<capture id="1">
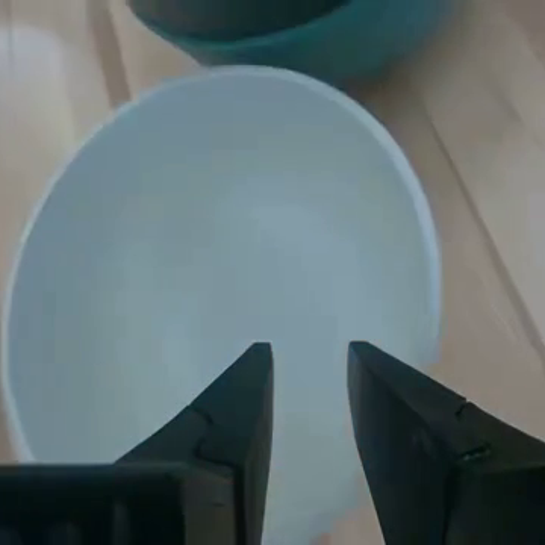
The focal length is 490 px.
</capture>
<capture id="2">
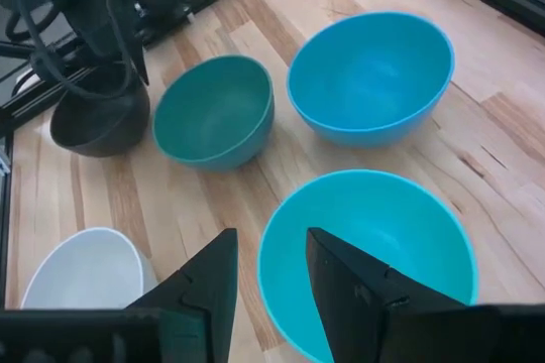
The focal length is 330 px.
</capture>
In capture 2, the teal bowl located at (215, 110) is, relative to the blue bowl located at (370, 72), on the left.
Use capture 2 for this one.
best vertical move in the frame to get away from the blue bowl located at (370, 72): down
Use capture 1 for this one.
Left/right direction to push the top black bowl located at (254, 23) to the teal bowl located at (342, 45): right.
